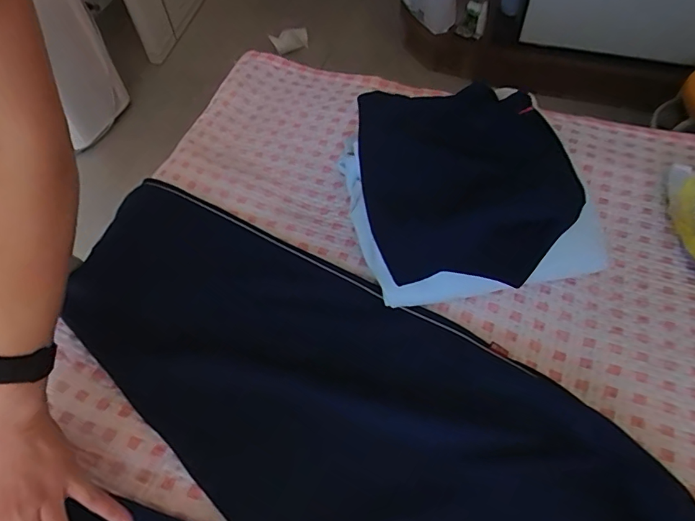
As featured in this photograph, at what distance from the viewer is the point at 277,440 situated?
458 millimetres

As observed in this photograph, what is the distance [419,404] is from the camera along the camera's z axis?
0.459 m

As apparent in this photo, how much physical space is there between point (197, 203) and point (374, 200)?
0.784 ft

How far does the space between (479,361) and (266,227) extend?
0.987ft

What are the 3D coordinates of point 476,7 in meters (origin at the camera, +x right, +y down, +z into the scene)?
(0.382, -0.748, 1.416)

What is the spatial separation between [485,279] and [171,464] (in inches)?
14.12

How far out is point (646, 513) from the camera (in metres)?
0.388

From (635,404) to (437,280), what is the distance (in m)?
0.227

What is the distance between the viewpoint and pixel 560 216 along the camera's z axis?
0.492 meters

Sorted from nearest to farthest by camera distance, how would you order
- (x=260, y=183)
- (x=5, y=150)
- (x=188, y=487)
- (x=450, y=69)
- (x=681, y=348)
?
(x=5, y=150), (x=188, y=487), (x=681, y=348), (x=260, y=183), (x=450, y=69)

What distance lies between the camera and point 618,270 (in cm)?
56.7

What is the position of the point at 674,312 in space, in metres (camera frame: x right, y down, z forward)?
(0.363, 0.058, 0.534)

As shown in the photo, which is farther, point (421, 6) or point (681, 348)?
point (421, 6)

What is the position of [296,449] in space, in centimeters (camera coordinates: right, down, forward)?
(-4.8, 17.9, 45.4)

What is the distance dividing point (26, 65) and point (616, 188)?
654mm

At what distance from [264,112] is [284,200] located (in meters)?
0.193

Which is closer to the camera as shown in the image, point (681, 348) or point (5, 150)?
point (5, 150)

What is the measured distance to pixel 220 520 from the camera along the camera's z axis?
0.420 meters

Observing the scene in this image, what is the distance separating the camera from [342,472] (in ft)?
1.459

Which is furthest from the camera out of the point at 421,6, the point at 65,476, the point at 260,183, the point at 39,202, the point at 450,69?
the point at 450,69

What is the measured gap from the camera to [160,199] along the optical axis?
2.042 ft

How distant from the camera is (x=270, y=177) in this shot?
666mm

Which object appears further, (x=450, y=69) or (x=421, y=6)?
(x=450, y=69)
